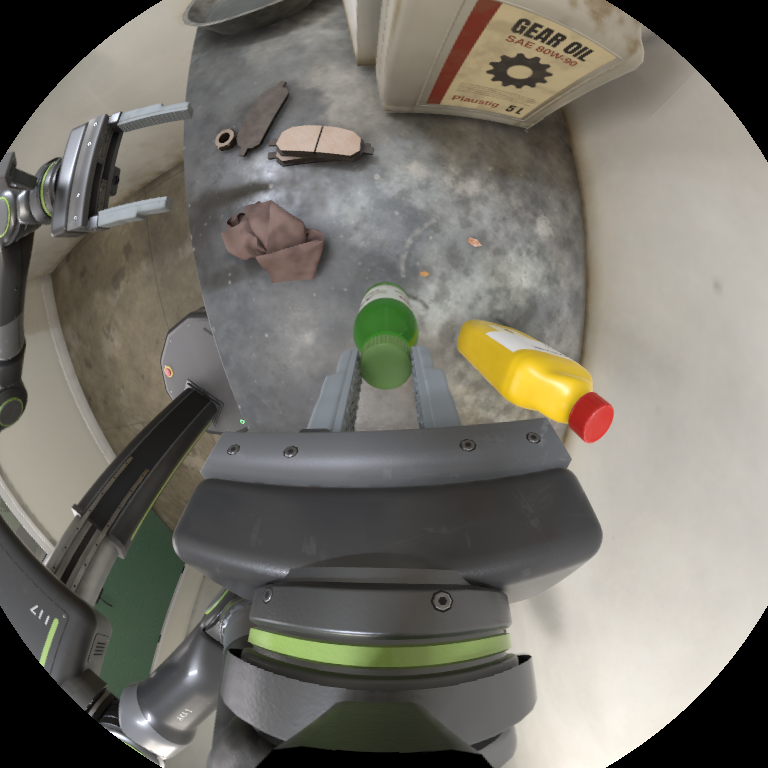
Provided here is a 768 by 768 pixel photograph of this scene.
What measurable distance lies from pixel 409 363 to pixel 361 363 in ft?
0.091

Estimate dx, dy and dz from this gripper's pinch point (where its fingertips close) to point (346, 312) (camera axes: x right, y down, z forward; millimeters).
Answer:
(-51, -81, 177)

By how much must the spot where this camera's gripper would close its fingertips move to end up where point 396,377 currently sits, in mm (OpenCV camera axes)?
(6, 10, -5)

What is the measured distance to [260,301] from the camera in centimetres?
32.3

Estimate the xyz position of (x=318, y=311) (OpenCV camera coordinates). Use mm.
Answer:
(-86, -96, 337)

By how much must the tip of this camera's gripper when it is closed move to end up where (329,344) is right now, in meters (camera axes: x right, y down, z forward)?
(-0.076, -0.041, 0.194)

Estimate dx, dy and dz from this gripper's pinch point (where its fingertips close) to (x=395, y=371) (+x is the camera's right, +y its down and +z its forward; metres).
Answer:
(0.005, 0.006, -0.007)

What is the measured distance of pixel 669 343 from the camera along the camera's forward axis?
19.5cm

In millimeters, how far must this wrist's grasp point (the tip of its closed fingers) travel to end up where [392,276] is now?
204

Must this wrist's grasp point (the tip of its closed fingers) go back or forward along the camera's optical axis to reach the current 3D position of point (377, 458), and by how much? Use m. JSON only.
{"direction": "back", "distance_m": 0.094}

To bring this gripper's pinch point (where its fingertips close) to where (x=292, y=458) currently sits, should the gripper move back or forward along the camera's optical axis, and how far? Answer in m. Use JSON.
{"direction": "back", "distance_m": 0.093}

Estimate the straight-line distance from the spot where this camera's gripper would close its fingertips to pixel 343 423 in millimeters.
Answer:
68

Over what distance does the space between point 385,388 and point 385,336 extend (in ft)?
0.103

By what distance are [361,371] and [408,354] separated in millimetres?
29

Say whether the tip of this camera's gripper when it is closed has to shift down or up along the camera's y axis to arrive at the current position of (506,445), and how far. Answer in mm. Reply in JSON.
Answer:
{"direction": "down", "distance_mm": 31}

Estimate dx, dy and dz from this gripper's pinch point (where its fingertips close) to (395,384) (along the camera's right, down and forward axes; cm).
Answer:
(0.6, 1.4, -0.2)

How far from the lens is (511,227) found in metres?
0.300

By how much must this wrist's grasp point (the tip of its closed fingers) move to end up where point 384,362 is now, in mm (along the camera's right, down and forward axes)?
(-1, 1, -11)

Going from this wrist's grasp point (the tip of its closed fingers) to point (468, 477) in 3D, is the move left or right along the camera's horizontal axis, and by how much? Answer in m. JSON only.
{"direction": "right", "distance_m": 0.020}

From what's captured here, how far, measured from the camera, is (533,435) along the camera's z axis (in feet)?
0.227
